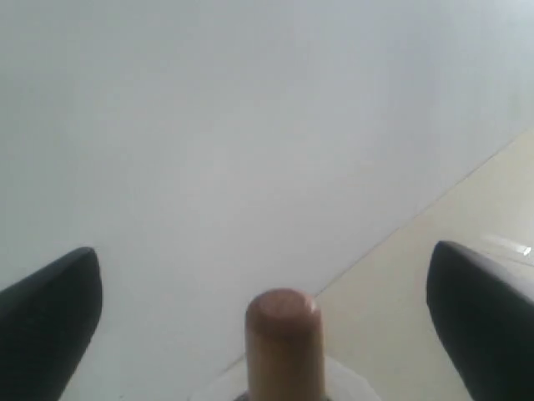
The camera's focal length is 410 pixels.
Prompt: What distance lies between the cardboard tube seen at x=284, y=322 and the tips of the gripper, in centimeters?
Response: 1.1 centimeters

